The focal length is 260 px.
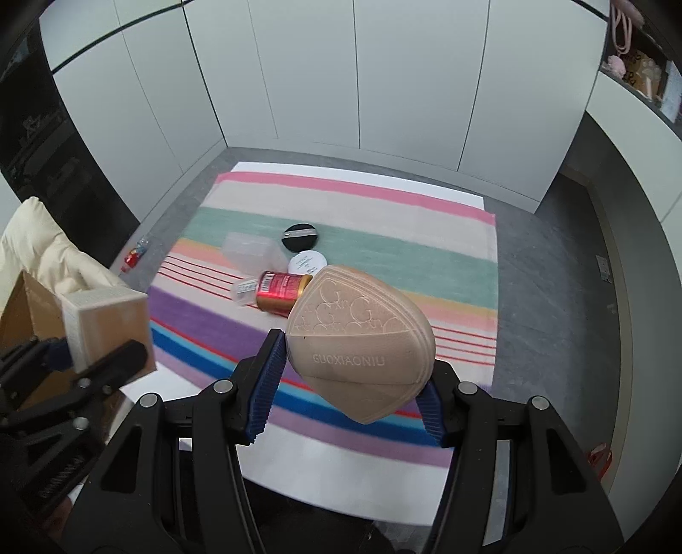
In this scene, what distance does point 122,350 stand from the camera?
0.096 metres

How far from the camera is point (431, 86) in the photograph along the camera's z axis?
77.4cm

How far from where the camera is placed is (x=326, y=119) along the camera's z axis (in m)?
1.089

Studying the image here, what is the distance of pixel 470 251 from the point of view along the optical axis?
383 millimetres

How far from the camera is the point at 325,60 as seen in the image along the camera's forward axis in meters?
0.824

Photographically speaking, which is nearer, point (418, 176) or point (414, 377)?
point (414, 377)

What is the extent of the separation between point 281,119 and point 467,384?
139.3 cm

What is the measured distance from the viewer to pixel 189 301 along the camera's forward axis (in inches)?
14.42

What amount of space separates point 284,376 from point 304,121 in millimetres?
1195

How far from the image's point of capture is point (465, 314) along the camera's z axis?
33.1 centimetres

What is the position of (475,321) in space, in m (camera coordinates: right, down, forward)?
(0.184, 0.073, 0.324)

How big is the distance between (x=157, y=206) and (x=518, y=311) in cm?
172.8

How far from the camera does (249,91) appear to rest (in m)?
1.057

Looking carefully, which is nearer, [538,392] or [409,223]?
[409,223]

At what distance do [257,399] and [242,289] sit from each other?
304mm

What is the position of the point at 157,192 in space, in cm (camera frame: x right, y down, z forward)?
(-96.8, -39.9, 109.6)

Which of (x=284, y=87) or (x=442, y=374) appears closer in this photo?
(x=442, y=374)

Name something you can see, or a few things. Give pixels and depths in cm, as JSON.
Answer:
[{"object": "beige teardrop-shaped sponge puff", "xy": [362, 345], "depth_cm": 9.2}]
